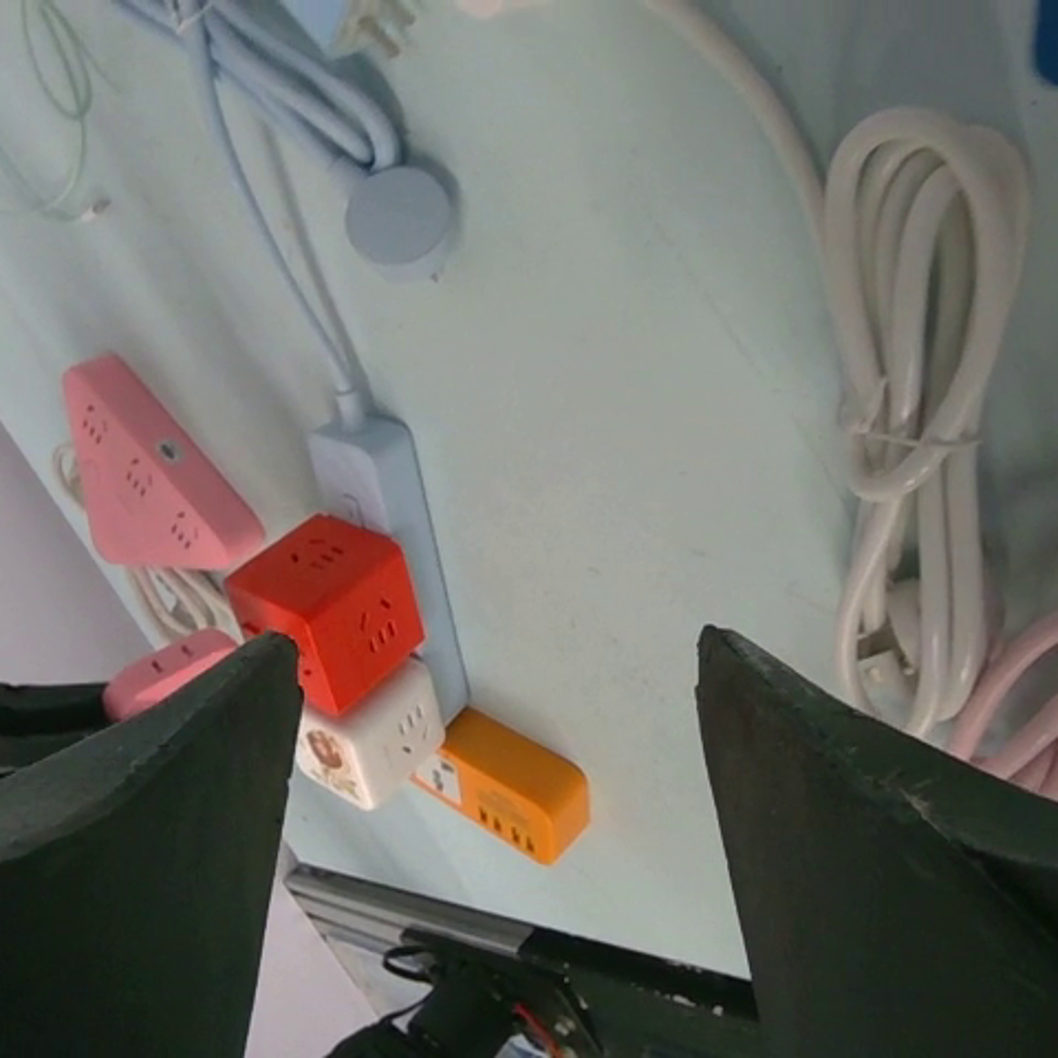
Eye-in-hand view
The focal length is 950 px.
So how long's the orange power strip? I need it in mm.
83 mm.

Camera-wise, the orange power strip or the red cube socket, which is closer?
The red cube socket.

